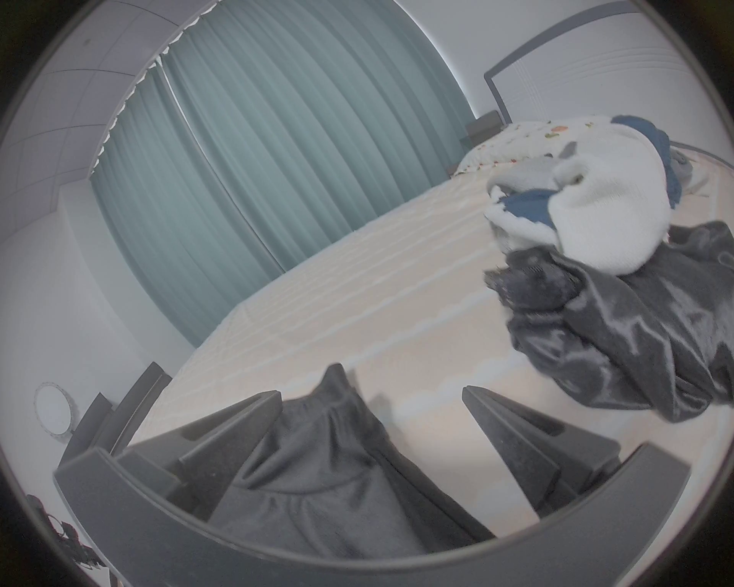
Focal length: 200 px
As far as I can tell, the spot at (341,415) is 12.2 cm from the camera.
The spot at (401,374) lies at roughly 16.0 cm from the camera.
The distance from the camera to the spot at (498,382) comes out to 11.0 cm.
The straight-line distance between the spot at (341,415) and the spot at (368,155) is 133.9 cm.
